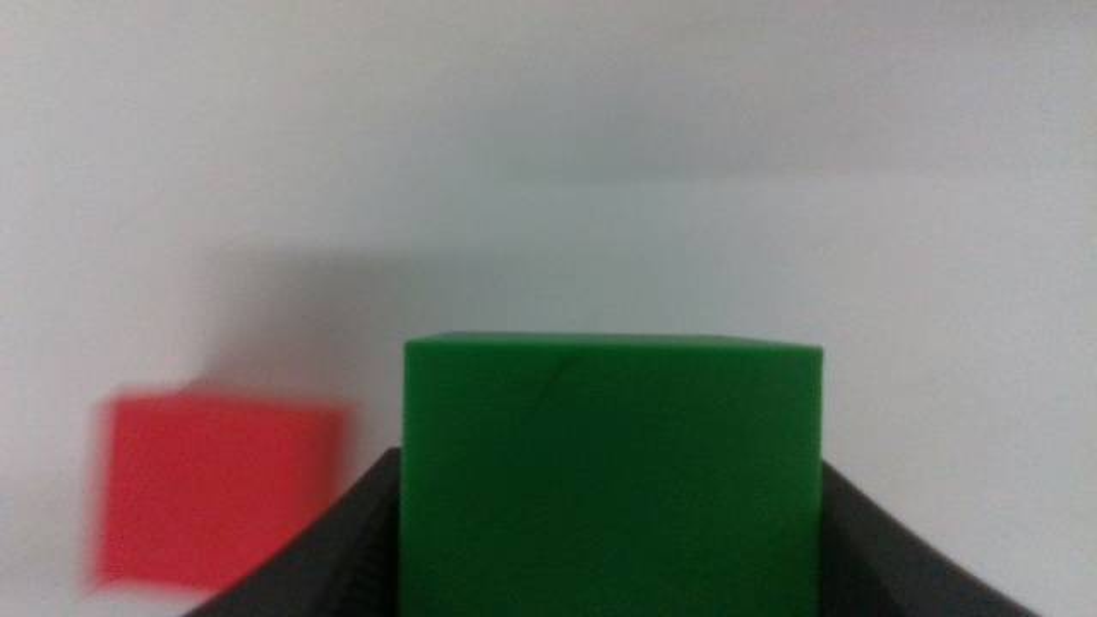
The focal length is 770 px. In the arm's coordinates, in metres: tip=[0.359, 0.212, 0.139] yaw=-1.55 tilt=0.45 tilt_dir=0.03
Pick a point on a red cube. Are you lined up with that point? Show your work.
Red cube: at (223, 460)
Spot straight below the gripper: (592, 513)
Offset right in the picture ≈ -0.088 m
Offset up in the picture ≈ 0.001 m
Picture right, in the arm's axes = (cos(yaw), sin(yaw)) = (cos(-1.55), sin(-1.55)) = (0.021, -1.000)
Picture up, in the arm's axes = (-sin(yaw), cos(yaw)) = (1.000, 0.021)
Move = offset right · picture right + offset up · picture up = -0.088 · (0.021, -1.000) + 0.001 · (1.000, 0.021) = (-0.001, 0.088) m
Target = tip + move = (0.359, 0.212) + (-0.001, 0.088) = (0.358, 0.300) m
Length of the move = √((-0.001)² + 0.088²) = 0.088 m
Lined up (within 0.02 m)? 0.088 ≥ 0.02, so no
